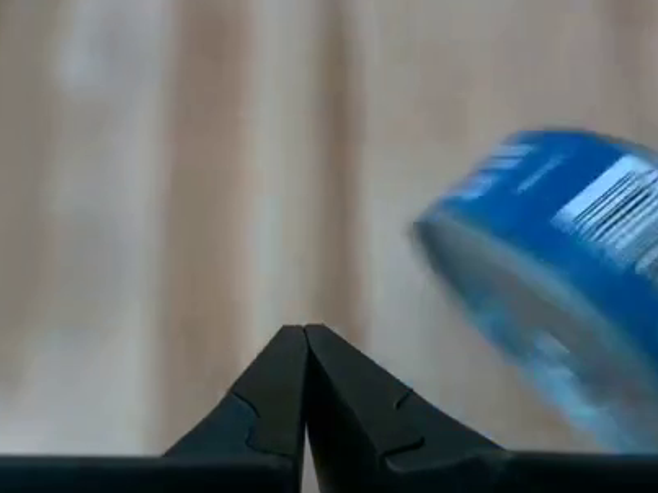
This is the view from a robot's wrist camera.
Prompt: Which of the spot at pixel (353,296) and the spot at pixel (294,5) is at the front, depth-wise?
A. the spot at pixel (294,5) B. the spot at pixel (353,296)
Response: B

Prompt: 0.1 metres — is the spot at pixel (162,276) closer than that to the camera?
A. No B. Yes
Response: A

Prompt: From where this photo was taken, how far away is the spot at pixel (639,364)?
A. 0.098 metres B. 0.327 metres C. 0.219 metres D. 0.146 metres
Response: A

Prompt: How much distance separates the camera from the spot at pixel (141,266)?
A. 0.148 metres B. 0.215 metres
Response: B

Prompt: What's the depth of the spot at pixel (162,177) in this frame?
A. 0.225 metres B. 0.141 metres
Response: A

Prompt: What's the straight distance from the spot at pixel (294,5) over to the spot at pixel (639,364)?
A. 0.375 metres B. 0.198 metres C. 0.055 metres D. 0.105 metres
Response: B

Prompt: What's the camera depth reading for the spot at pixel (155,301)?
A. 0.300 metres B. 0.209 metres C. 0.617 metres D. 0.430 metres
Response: B

